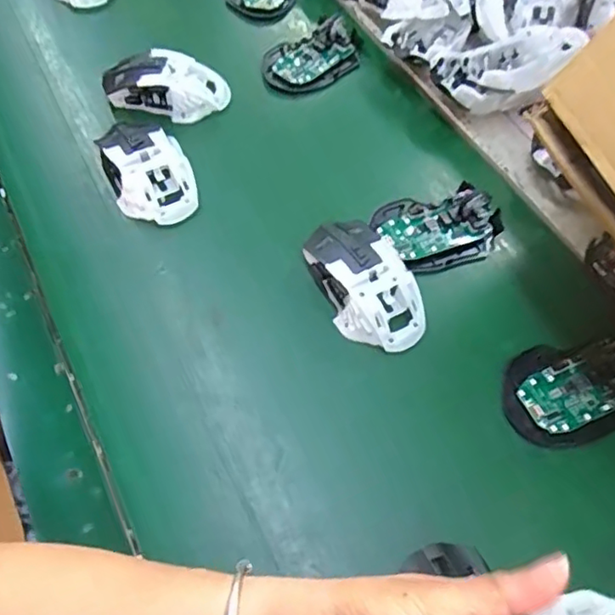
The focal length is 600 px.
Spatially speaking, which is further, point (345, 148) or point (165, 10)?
point (165, 10)

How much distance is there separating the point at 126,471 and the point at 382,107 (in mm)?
425

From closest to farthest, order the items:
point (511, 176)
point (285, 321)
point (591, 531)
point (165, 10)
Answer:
point (591, 531)
point (285, 321)
point (511, 176)
point (165, 10)

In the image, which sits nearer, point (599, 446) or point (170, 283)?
point (599, 446)

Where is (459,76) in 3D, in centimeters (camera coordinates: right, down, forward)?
(14.1, -21.4, 55.3)

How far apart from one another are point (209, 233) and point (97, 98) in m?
0.188

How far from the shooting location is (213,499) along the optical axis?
38.9cm

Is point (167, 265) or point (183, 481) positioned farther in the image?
point (167, 265)

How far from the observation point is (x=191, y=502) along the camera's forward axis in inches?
15.26

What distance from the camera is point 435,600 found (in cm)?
25.5

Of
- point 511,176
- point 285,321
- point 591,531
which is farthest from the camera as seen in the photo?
point 511,176

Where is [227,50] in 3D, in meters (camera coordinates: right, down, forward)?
(-0.083, -0.266, 0.620)

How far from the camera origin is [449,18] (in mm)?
605

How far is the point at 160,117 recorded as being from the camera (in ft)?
1.820

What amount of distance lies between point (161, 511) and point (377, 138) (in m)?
0.396

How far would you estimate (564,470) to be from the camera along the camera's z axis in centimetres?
41.0

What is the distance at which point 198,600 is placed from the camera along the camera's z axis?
0.290 meters

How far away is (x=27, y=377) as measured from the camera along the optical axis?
0.425 m

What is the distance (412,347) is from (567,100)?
0.193 meters

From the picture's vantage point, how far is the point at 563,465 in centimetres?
41.1

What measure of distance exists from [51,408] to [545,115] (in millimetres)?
381

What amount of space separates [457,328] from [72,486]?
0.292 m

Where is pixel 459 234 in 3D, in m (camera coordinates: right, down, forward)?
(0.126, -0.061, 0.495)
